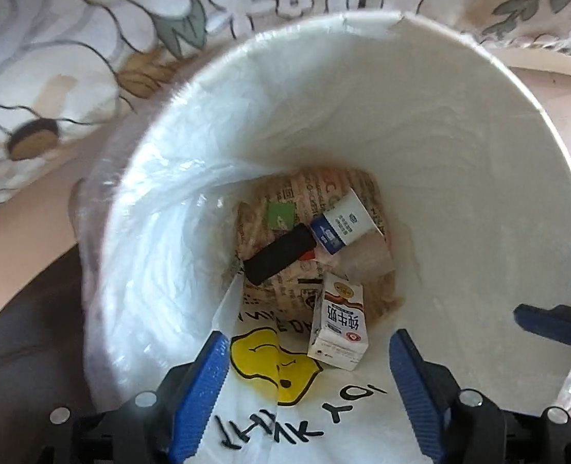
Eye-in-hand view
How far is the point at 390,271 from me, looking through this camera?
Approximately 35.0 centimeters
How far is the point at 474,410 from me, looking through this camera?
Approximately 5.5 centimeters
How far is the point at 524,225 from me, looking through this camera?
Approximately 15.0 centimeters
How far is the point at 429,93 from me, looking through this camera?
Approximately 14.1 centimeters
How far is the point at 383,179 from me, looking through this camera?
Approximately 31.5 centimeters
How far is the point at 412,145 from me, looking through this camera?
Approximately 21.2 centimeters
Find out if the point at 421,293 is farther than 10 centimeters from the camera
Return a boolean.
True
